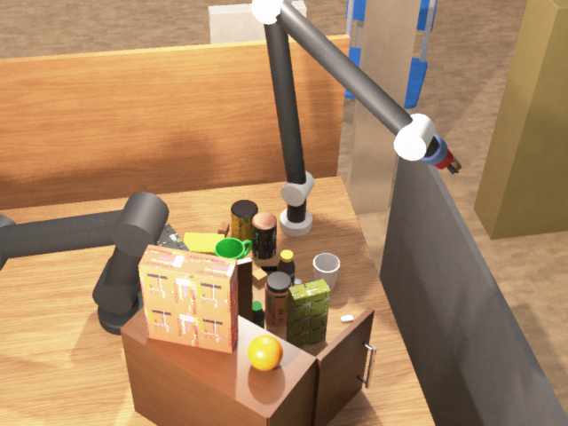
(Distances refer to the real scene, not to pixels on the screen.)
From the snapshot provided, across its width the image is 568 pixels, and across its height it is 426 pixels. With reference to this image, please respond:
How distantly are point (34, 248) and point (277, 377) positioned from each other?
2.110 feet

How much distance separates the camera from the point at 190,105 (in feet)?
7.192

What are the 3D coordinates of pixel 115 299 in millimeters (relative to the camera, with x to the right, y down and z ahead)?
(-395, 203, 1815)

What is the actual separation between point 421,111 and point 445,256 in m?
2.326

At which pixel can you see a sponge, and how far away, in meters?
[202, 242], 2.103 meters

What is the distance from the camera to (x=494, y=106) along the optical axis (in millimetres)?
4323

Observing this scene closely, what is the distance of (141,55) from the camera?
205.8cm

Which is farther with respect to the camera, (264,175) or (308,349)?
(264,175)

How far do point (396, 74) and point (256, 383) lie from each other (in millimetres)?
1955

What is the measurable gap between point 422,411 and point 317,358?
0.390m

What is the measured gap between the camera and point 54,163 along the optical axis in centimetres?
224.0

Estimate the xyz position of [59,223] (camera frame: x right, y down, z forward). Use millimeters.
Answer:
(-497, 23, 1714)

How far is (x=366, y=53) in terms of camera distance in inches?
119.58

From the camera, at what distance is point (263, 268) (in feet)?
6.713

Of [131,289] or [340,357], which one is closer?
[340,357]

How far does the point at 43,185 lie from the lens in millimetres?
2286

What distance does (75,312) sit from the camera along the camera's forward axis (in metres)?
1.943

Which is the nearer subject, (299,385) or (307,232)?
(299,385)
